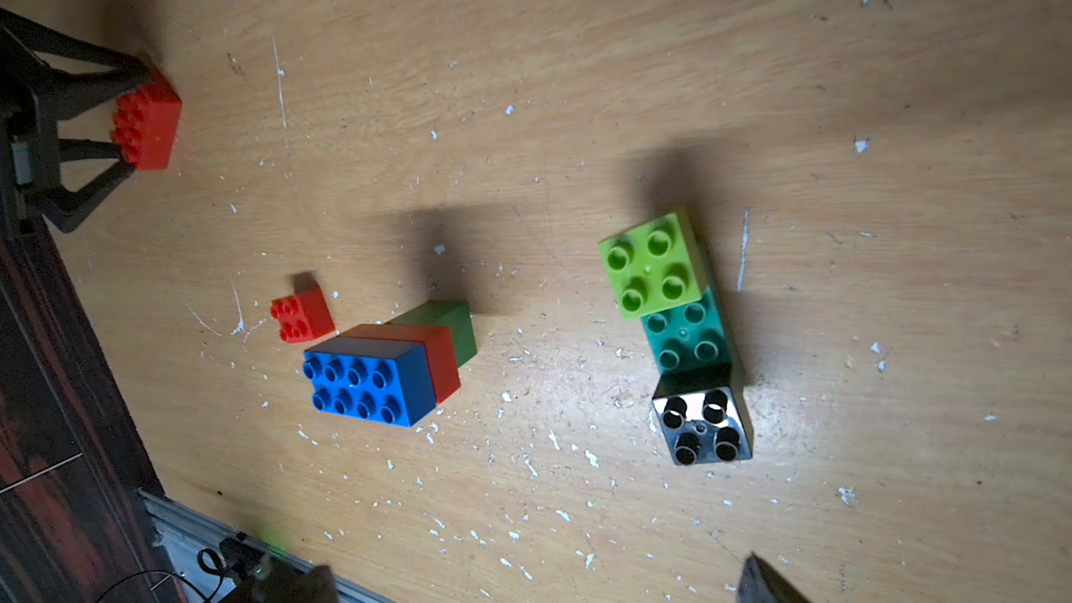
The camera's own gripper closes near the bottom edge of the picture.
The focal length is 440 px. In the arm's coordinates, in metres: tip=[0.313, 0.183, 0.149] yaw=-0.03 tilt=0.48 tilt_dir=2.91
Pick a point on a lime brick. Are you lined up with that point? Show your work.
Lime brick: at (653, 261)
Where the gripper would land: (654, 364)
Error right in the image ~ -0.001 m
Error up in the image ~ 0.046 m
Image right, in the arm's axes = (cos(yaw), sin(yaw)) = (cos(-0.03), sin(-0.03)) = (1.000, -0.030)
Image up, in the arm's axes = (-sin(yaw), cos(yaw)) = (0.030, 1.000)
Move = error right * image right + error up * image up = -0.001 * (1.000, -0.030) + 0.046 * (0.030, 1.000) = (0.000, 0.046) m
Target = tip + move = (0.313, 0.183) + (0.000, 0.046) = (0.313, 0.229) m
Distance to move = sqrt(0.000**2 + 0.046**2) = 0.046 m
Lined up (within 0.02 m)? 0.046 >= 0.02, so no
